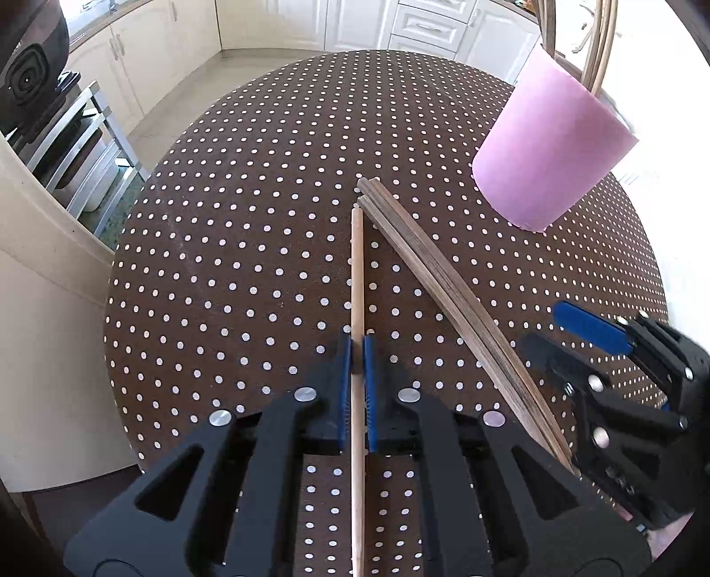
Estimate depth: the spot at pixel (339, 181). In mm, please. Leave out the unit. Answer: 197
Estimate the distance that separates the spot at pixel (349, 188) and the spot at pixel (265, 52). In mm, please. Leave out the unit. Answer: 1964
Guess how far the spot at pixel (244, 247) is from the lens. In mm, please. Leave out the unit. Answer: 170
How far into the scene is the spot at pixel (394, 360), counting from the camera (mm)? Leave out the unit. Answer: 158
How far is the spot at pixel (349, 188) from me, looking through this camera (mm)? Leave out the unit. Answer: 196
